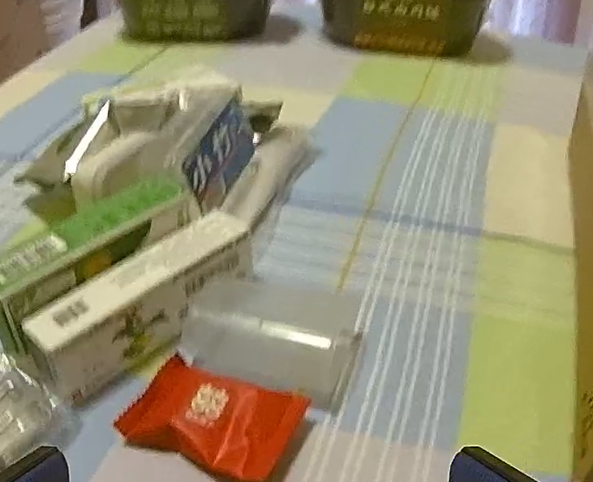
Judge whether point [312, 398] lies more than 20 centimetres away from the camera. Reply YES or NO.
YES
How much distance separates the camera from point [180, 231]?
31.7 centimetres
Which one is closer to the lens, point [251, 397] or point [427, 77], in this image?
Point [251, 397]
